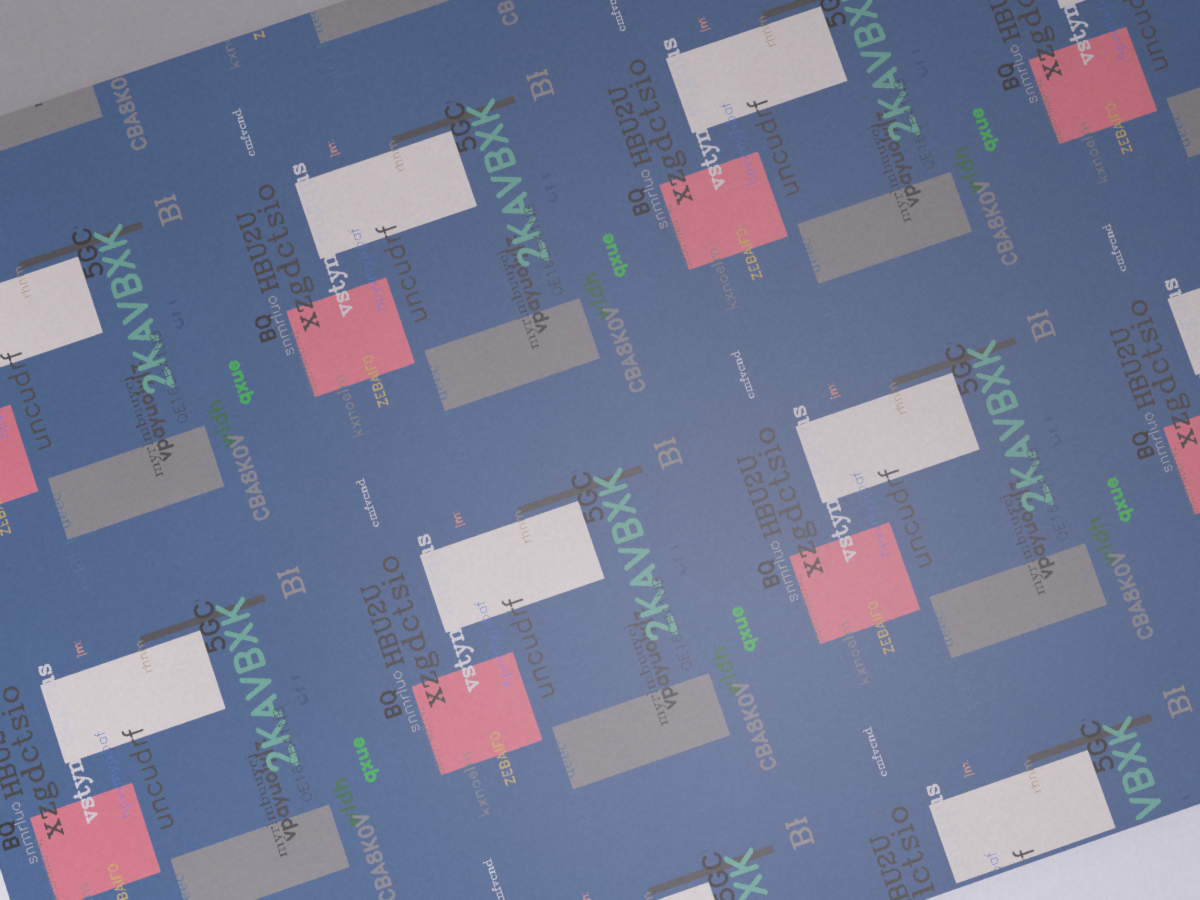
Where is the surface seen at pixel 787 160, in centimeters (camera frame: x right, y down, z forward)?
(3.0, -4.7, 33.3)

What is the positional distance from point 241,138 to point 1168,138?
0.493 ft

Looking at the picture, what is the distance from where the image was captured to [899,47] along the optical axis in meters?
0.335

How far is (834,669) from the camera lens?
32.7 centimetres

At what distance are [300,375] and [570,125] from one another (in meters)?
0.059

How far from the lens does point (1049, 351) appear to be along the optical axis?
33.1cm

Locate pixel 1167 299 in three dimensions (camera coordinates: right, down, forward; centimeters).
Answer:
(9.1, -2.4, 33.2)

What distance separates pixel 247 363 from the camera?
33.1 cm

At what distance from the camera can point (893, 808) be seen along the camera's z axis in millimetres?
325

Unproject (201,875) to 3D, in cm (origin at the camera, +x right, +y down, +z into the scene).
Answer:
(-6.3, 6.7, 32.4)

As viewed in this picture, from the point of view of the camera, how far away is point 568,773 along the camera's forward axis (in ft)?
1.068

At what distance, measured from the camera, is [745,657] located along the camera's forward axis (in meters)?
0.327

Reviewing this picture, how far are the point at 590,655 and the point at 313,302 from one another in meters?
0.072

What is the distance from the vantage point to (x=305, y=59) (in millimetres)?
335

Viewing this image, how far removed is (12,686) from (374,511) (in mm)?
64

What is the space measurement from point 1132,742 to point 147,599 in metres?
0.158

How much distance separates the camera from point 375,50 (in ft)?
1.099

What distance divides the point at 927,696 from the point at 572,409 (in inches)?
2.86
